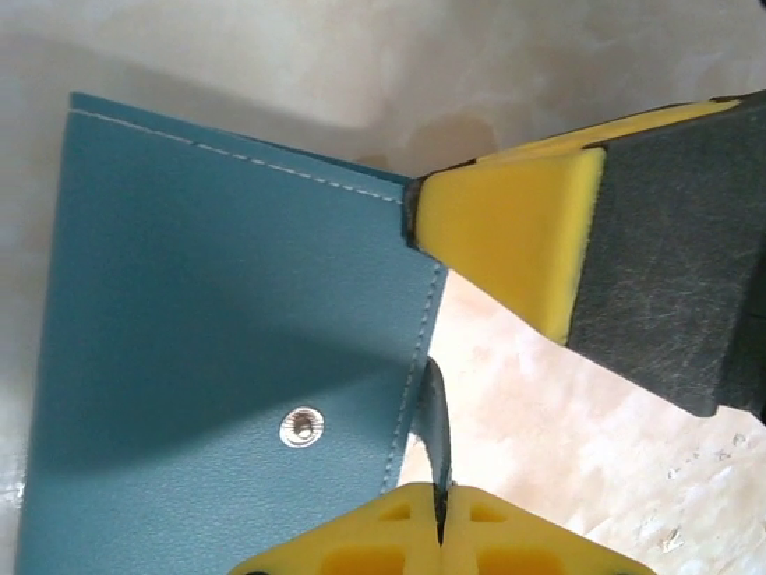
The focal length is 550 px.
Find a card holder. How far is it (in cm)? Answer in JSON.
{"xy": [209, 380], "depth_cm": 10.4}
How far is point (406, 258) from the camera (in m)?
0.115
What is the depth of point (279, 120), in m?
0.113
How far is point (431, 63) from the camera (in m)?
0.126
